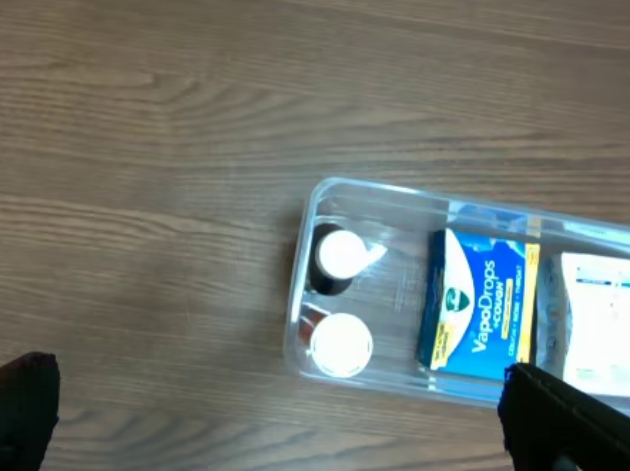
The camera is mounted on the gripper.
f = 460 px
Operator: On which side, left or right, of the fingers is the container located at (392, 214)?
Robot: right
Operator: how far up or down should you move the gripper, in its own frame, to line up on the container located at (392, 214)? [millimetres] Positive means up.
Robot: -87
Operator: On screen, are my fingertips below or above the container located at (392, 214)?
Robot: below
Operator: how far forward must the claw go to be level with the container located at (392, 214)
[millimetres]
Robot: 258
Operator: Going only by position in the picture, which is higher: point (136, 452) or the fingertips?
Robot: the fingertips
